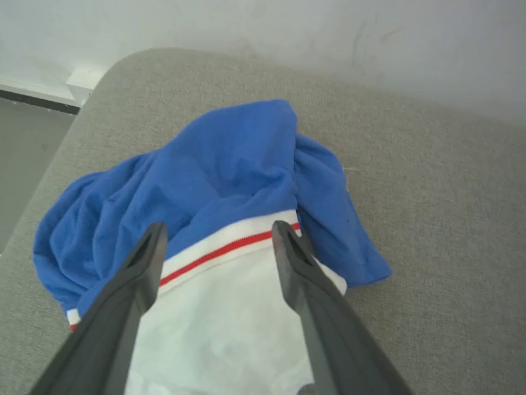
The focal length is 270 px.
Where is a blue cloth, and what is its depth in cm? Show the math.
Position in the image: (239, 170)
Opposite edges: (41, 221), (346, 190)
Size in the image = √((346 - 41)² + (221 - 190)²) = 307 px
Actual size ≈ 25.9 cm
Depth = focal length · actual size / size in the image = 270 · 25.9 / 307 = 22.8 cm
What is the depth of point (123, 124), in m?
0.31
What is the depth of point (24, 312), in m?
0.22
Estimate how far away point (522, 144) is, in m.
0.31
